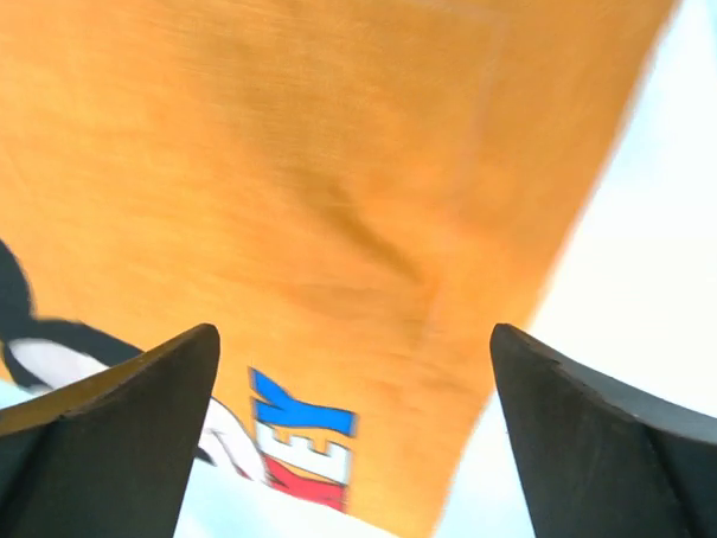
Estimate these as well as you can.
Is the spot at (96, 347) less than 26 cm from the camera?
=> Nope
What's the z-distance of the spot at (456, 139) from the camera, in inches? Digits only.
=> 6.9
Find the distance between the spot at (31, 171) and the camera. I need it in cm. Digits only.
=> 26.8
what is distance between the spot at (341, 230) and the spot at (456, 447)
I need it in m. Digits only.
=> 0.157
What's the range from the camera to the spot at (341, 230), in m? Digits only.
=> 0.217
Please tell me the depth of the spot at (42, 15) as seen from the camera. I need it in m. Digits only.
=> 0.206
